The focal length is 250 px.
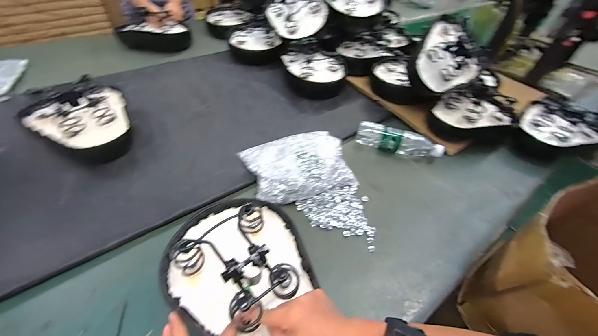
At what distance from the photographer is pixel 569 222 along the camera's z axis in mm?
795

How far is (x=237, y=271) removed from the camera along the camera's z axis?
1.089ft

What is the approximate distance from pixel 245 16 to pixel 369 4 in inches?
22.49

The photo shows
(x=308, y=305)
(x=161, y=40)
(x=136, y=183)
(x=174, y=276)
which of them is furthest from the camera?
(x=161, y=40)

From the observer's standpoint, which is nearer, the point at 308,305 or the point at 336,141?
the point at 308,305

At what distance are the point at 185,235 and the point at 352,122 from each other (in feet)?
1.73

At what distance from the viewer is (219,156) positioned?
2.106 ft

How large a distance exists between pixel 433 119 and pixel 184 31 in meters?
1.02

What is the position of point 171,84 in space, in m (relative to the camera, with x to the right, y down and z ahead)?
(-0.416, -0.271, 0.829)

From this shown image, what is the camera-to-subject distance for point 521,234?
0.55 meters

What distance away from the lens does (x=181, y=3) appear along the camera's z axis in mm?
1154

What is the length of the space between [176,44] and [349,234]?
1.03 meters

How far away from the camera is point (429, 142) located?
0.69m

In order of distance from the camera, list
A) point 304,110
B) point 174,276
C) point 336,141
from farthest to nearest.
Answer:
point 304,110, point 336,141, point 174,276

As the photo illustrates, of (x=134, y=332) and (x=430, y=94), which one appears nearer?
(x=134, y=332)

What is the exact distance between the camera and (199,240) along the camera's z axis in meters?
0.38

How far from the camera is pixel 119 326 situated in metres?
0.40

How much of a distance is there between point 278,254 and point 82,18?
85.88 inches

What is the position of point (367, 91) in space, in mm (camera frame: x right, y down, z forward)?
(233, -261, 869)

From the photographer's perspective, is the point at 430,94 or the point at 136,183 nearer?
the point at 136,183

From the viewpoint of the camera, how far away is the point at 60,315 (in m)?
0.40

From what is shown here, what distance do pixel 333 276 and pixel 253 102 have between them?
22.74 inches

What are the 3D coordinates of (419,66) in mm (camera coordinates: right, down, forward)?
(332, -280, 701)
